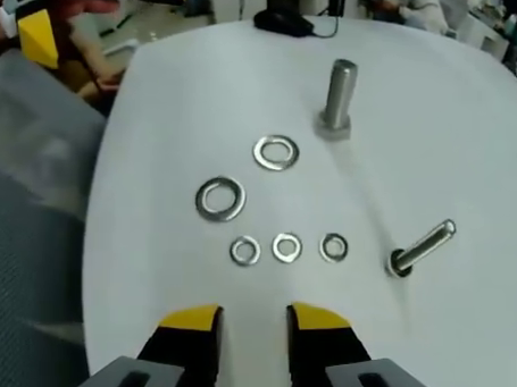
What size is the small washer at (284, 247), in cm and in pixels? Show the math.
Real size ~ 1.9 cm
Edge pixels: (272, 247), (301, 247)
Apparent size = 301 - 272 = 29 px
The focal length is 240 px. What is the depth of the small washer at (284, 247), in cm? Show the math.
Depth = focal length * real size / apparent size = 240 * 1.9 / 29 = 15.7 cm
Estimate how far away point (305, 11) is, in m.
1.668
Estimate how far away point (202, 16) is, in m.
2.731
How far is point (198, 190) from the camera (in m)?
0.176
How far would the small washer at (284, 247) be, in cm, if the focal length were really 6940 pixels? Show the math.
Depth = focal length * real size / apparent size = 6940 * 1.9 / 29 = 454.7 cm
